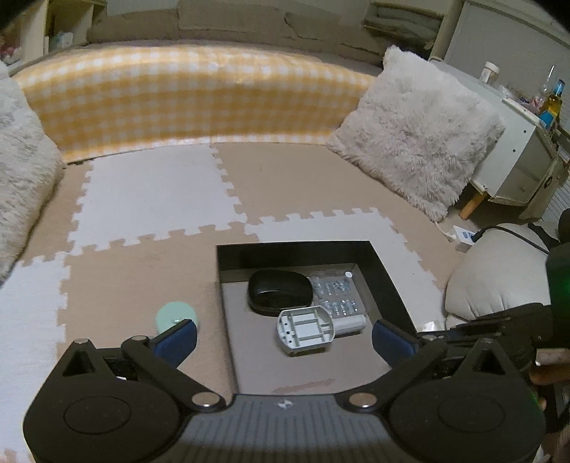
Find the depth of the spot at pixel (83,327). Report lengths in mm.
I'd say 242 mm.
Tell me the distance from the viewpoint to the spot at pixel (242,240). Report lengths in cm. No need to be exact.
Close to 39 cm.
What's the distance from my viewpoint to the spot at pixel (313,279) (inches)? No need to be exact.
Estimated at 14 in.
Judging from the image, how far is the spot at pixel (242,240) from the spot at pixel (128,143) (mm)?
Roughly 388 mm in a straight line.
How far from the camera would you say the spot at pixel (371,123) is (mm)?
About 568 mm from the camera.
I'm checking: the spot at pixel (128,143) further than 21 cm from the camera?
Yes
